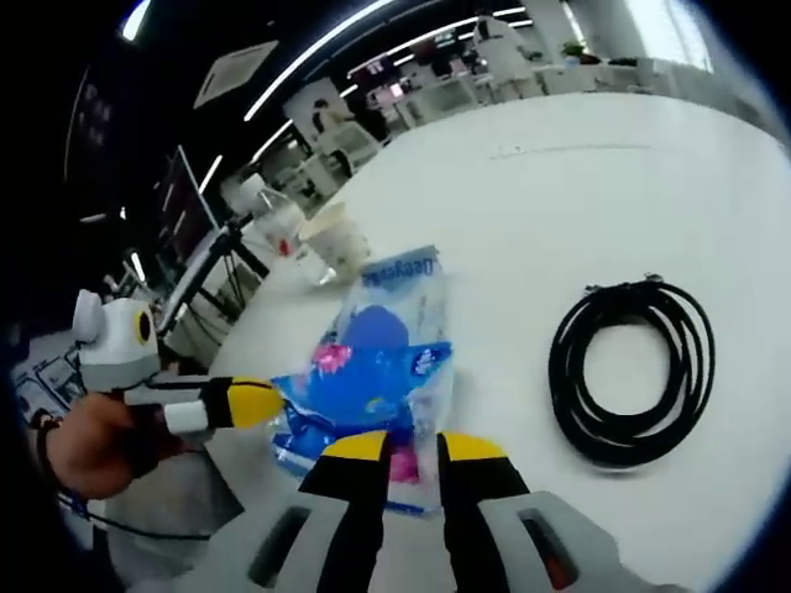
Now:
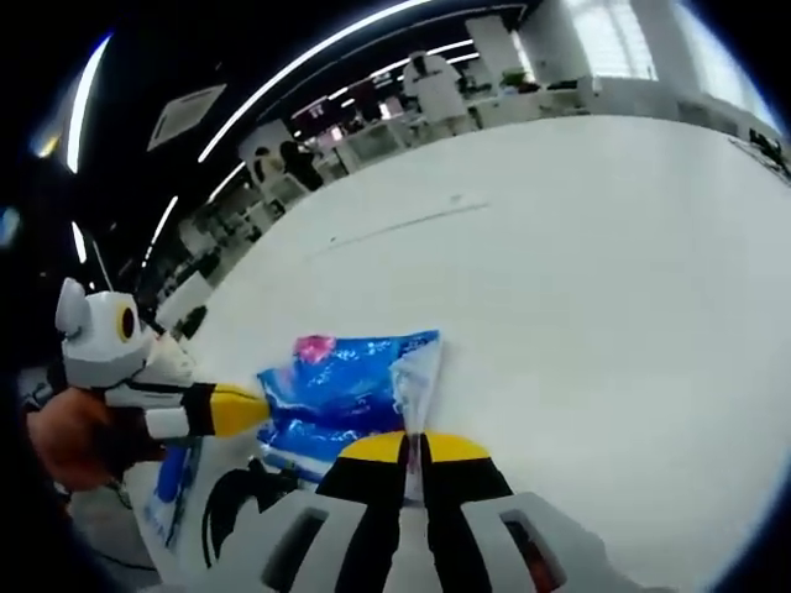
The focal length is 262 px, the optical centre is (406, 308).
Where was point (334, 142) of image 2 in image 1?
[394, 98]
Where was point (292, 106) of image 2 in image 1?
[343, 66]
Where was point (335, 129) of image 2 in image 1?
[394, 85]
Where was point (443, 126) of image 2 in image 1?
[509, 88]
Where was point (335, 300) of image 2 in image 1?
[571, 183]
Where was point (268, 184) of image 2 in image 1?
[331, 134]
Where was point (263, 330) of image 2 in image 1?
[487, 204]
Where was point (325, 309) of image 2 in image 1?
[566, 188]
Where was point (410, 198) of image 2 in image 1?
[570, 131]
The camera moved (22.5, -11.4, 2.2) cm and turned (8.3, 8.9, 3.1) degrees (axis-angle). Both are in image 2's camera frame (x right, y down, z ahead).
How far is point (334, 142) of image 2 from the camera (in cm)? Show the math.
Match in image 1: (394, 98)
Lens distortion: too large to triangulate
Depth by eye ≈ 293.5 cm
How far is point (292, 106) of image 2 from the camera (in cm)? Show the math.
Match in image 1: (343, 66)
Lens distortion: too large to triangulate
Depth by eye ≈ 320.3 cm
